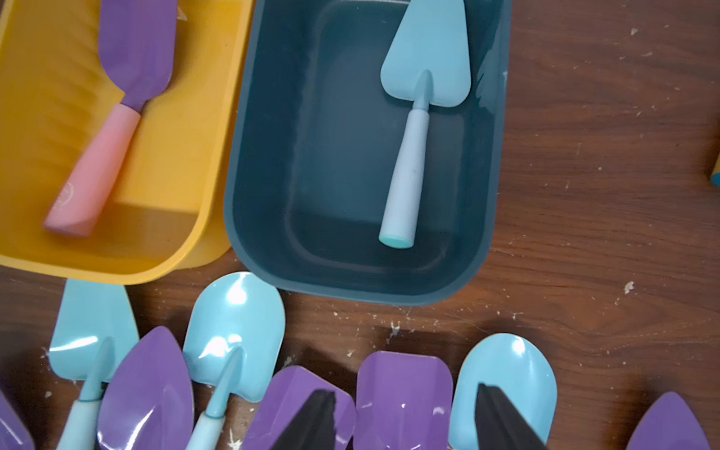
<question>How far does the spot at pixel x=623, y=412 lie from the point of view of this shot?</question>
<answer>About 21.8 cm.</answer>
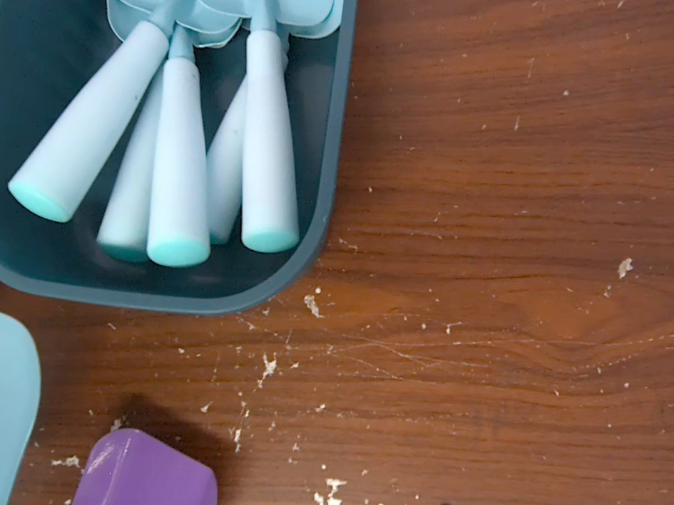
<question>How far does the spot at pixel x=537, y=153 lie from the point of view of this shot?</question>
<answer>About 26.0 cm.</answer>
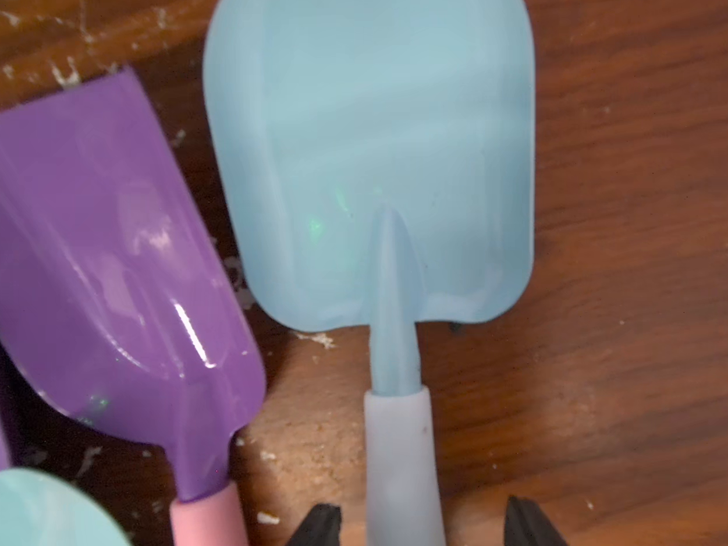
<question>How far does the spot at pixel x=612, y=490 lie from the point of view of this shot?</question>
<answer>About 10.2 cm.</answer>
